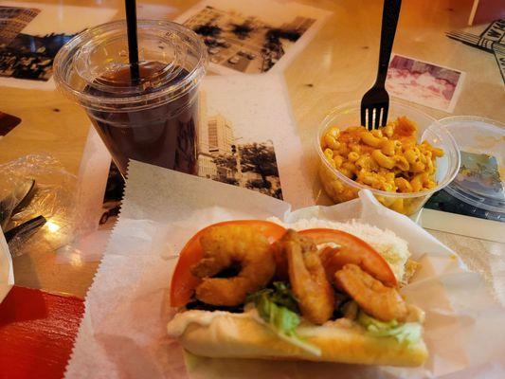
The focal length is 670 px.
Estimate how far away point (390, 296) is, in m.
0.391
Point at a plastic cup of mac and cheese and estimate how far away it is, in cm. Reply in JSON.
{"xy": [395, 167], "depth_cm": 51.1}
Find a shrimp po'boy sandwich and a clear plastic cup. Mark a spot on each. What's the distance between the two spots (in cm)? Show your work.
Shrimp po'boy sandwich: pixel (297, 294), depth ≈ 38.3 cm
Clear plastic cup: pixel (141, 99), depth ≈ 45.3 cm
Offset across the image ≈ 15.8 cm
Depth offset = 45.3 - 38.3 = 7.0 cm
Straight-line distance = sqrt(offset across the image^2 + depth offset^2) = sqrt(15.8^2 + 7.0^2) = 17.3 cm
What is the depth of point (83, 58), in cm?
49.3
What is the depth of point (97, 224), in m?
0.515
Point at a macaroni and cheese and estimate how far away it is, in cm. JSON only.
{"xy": [383, 156], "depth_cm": 50.6}
